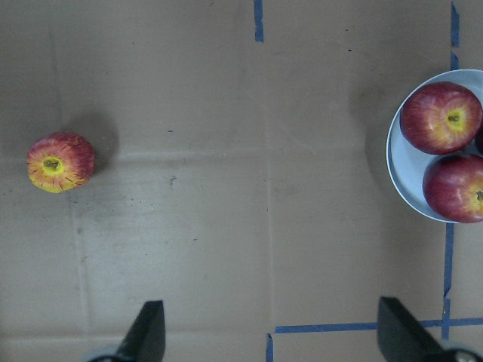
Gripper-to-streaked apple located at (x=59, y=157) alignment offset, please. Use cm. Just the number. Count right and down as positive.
[-21.1, -6.1]
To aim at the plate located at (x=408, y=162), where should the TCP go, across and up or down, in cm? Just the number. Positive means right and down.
[+18.5, -5.4]
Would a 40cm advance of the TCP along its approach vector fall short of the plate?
No.
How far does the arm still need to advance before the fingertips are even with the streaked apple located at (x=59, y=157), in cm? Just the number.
21.9
